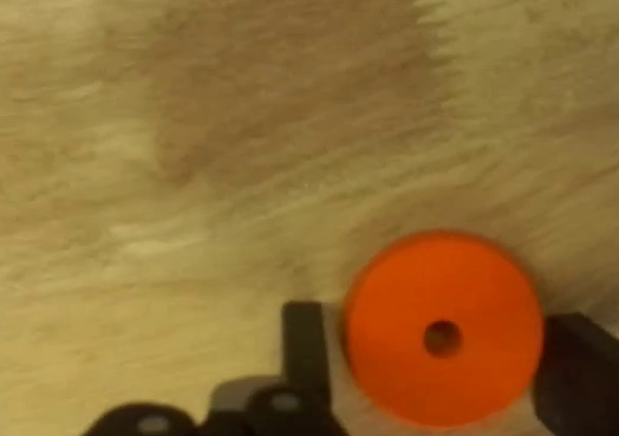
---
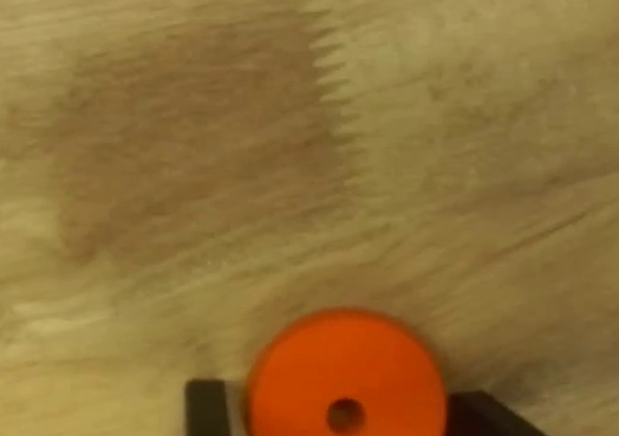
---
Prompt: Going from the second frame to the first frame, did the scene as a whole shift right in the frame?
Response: yes

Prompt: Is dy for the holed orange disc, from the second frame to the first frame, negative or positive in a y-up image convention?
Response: positive

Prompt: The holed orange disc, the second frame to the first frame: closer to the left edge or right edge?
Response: right edge

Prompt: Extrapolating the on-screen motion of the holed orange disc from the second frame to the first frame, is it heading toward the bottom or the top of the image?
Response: the top

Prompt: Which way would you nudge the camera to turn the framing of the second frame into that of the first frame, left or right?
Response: left

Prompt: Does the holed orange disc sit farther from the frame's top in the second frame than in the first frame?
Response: yes

